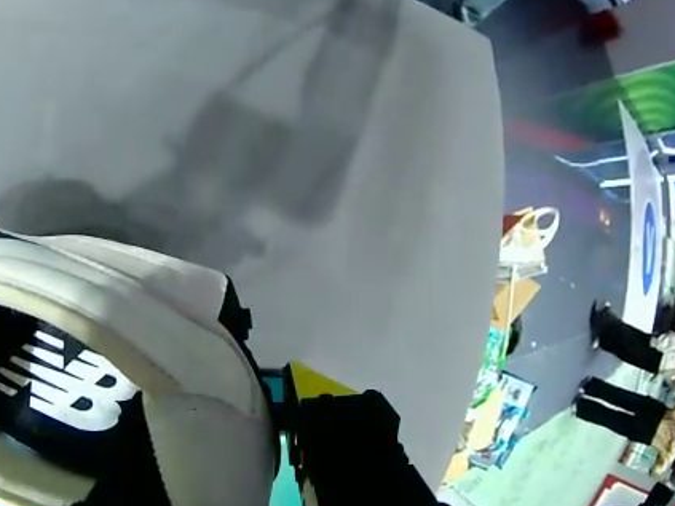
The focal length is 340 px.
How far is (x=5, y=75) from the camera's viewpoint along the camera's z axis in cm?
22.9

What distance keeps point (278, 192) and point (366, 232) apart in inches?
5.03

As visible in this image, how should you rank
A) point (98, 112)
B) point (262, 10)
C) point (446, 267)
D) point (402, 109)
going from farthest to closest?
point (446, 267), point (402, 109), point (262, 10), point (98, 112)

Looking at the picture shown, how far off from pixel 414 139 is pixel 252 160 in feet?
0.79

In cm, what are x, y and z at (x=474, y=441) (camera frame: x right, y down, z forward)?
(71.5, 91.0, 138.1)

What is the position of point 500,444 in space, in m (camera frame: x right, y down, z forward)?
(0.881, 0.964, 1.386)

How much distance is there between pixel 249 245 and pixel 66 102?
0.30 m

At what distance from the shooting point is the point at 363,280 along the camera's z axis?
0.45 meters

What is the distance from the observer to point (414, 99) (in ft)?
1.55

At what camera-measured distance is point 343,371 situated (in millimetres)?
446

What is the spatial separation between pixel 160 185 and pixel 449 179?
1.357ft

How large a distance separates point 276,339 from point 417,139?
1.127ft

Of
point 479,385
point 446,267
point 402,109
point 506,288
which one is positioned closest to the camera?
point 402,109

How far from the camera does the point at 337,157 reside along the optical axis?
1.392 ft

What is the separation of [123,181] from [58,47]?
224 millimetres

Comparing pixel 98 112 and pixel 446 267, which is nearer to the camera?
pixel 98 112

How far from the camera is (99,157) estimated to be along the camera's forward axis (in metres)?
0.30

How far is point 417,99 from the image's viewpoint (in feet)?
1.56

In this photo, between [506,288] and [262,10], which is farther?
[506,288]

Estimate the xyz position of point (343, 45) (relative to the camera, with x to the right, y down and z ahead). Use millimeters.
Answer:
(21, -296, 422)

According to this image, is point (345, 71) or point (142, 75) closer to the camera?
point (142, 75)

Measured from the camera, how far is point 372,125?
444 mm

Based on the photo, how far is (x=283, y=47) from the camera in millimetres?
386
